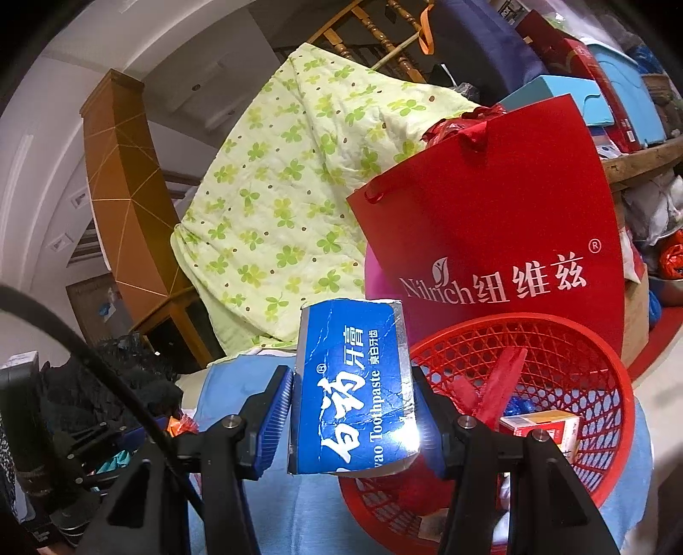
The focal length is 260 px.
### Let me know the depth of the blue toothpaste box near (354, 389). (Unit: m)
Somewhere near 0.099 metres.

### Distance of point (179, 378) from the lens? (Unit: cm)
104.8 centimetres, roughly.

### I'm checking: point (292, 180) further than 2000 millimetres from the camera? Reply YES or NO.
NO.

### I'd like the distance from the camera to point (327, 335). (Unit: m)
It's 0.116 metres away.

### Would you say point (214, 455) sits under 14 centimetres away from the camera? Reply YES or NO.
YES.

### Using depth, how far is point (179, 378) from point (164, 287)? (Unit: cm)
They're about 44.4 centimetres apart.

